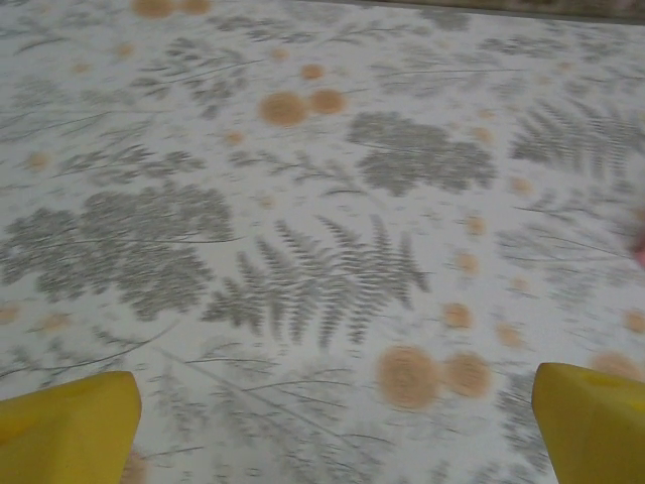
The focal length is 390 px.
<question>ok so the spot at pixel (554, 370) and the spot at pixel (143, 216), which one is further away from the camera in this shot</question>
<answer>The spot at pixel (143, 216).</answer>
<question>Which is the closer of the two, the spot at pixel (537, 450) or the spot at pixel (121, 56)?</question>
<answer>The spot at pixel (537, 450).</answer>
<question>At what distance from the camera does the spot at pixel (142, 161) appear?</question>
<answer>304 mm.</answer>
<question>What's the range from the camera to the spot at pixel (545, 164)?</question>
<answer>347 mm.</answer>
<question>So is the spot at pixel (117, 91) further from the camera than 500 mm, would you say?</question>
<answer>No.</answer>
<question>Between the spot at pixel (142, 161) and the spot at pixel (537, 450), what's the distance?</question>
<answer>341 mm.</answer>
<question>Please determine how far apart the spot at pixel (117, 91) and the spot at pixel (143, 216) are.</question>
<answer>129 mm.</answer>
